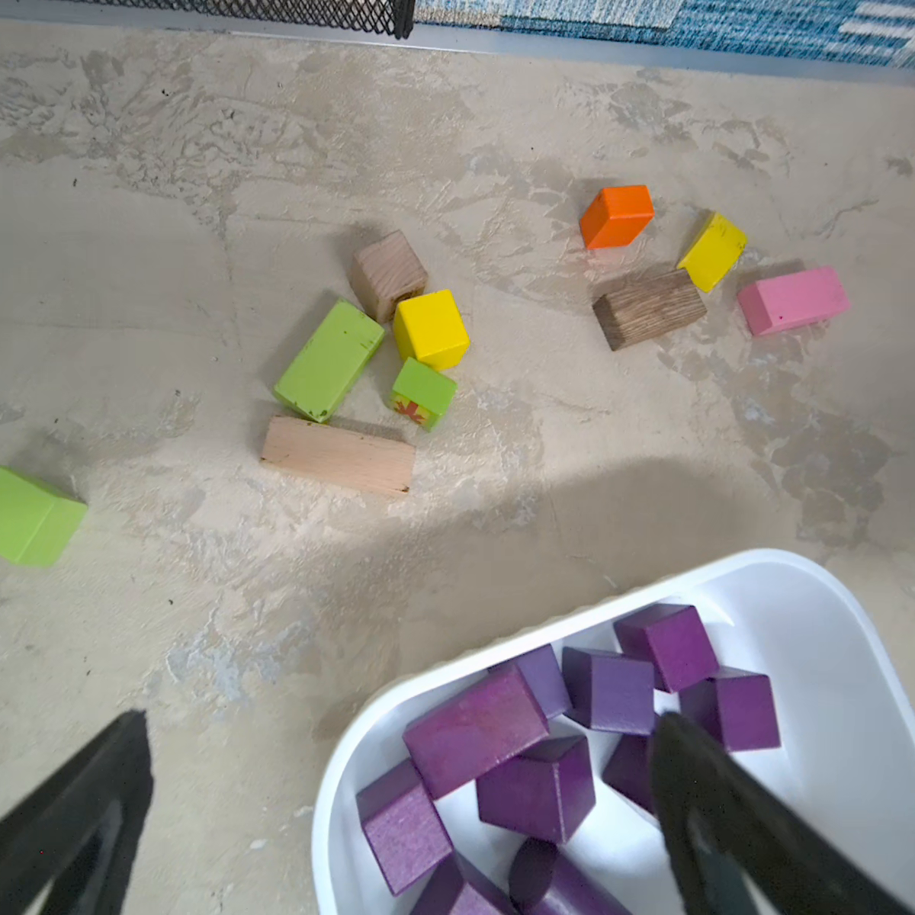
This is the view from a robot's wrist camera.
How far is the green block at (323,373) beyond where the jaws currently end, along the gripper axis? Tell me briefly.
Answer: 0.186 m forward.
Verify: TCP axis passes within 0.025 m of the green block at (323,373). Return a boolean.
Answer: False
Which direction and how far sideways to align the fingertips with the green cube at (425,392)? Answer in a sentence.
Answer: I'd say 0.011 m to the right.
How much approach distance remains between the fingertips and the green cube at (425,392)? Tell me briefly.
Answer: Approximately 0.173 m.
